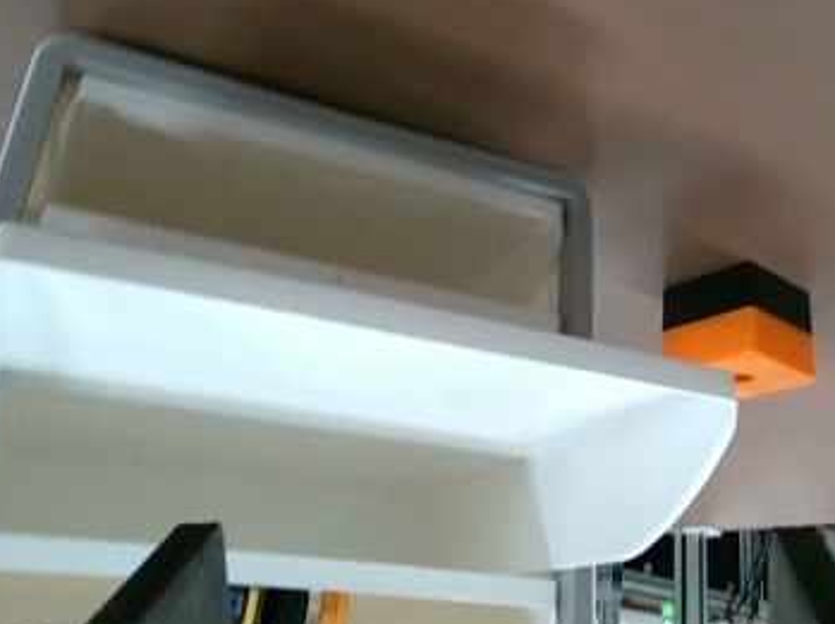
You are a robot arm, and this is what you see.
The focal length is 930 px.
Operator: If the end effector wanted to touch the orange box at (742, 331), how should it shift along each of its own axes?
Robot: The gripper should go 0.128 m to the right, 0.040 m down and 0.422 m forward.
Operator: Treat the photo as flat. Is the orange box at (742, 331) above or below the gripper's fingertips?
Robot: The orange box at (742, 331) appears above the gripper's fingertips in the photo.
